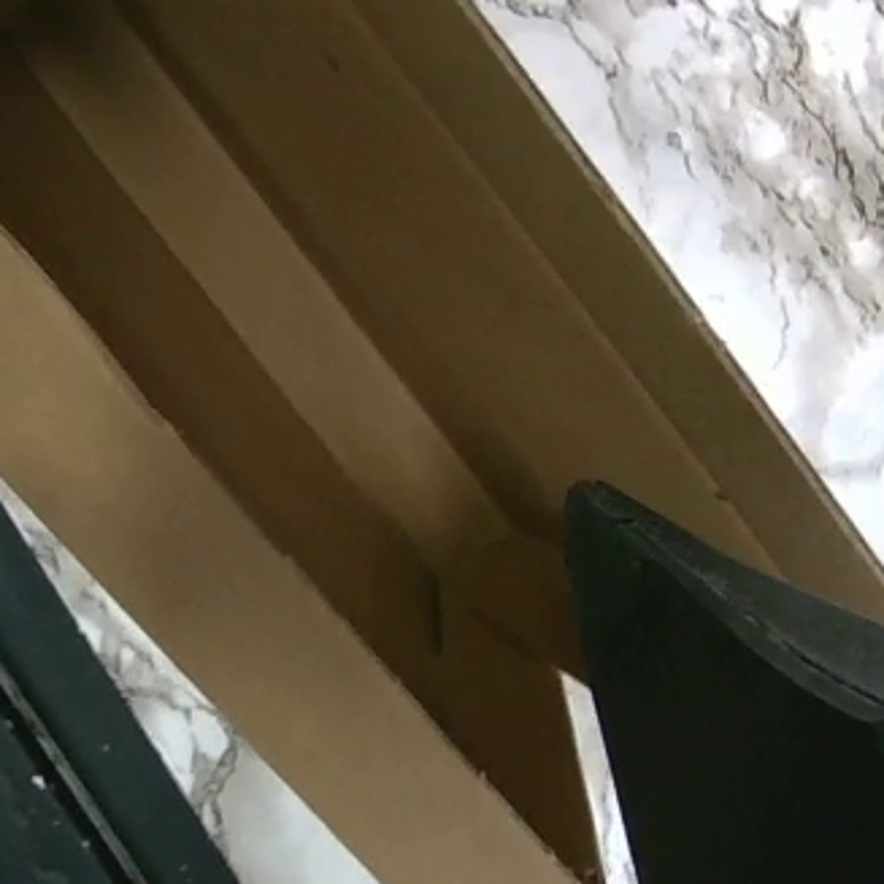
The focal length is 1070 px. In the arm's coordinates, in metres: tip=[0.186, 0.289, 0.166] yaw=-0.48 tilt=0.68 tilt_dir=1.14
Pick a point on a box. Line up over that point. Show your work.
Box: at (168, 163)
Where the gripper would land: (297, 340)
Gap right in the picture ≈ -0.032 m
Gap up in the picture ≈ 0.048 m
Picture right, in the arm's axes = (cos(yaw), sin(yaw)) = (cos(-0.48), sin(-0.48)) = (0.887, -0.462)
Picture up, in the arm's axes = (-sin(yaw), cos(yaw)) = (0.462, 0.887)
Move = gap right × picture right + gap up × picture up = -0.032 × (0.887, -0.462) + 0.048 × (0.462, 0.887) = (-0.006, 0.057) m
Goal = tip + move = (0.186, 0.289) + (-0.006, 0.057) = (0.180, 0.346) m
Length of the move = √((-0.006)² + 0.057²) = 0.057 m
Lined up before moving (within 0.02 m)? 0.057 ≥ 0.02, so no
